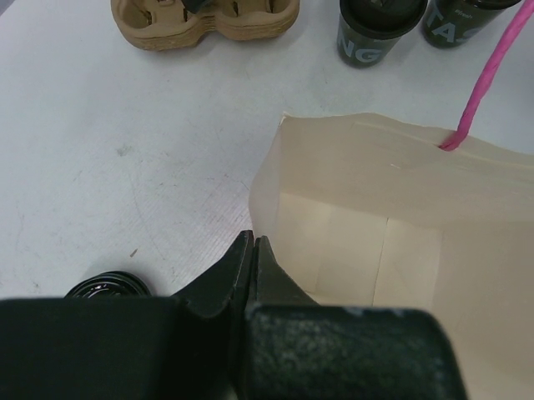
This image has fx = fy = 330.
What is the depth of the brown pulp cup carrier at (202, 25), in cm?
37.4
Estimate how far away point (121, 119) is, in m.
0.418
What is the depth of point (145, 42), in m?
0.373
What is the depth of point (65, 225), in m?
0.402
